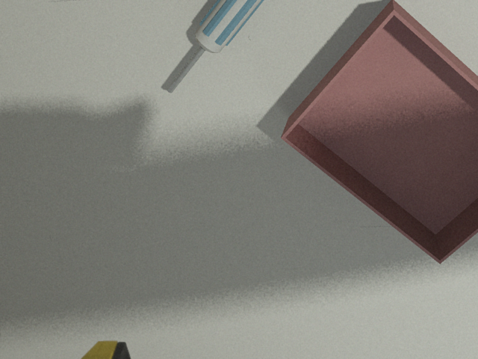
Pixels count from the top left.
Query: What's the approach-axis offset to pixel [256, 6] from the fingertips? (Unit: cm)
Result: 29.5 cm more.
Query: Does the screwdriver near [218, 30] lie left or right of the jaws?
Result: Left, that's it.
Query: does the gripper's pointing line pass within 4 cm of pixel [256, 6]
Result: No
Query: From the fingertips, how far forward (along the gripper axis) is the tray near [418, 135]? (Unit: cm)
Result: Looks like 28.3 cm.
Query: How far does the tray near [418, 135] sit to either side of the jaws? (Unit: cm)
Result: Close to 6.7 cm to the right.
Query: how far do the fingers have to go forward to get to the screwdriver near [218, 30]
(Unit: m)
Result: About 0.286 m, forward only.
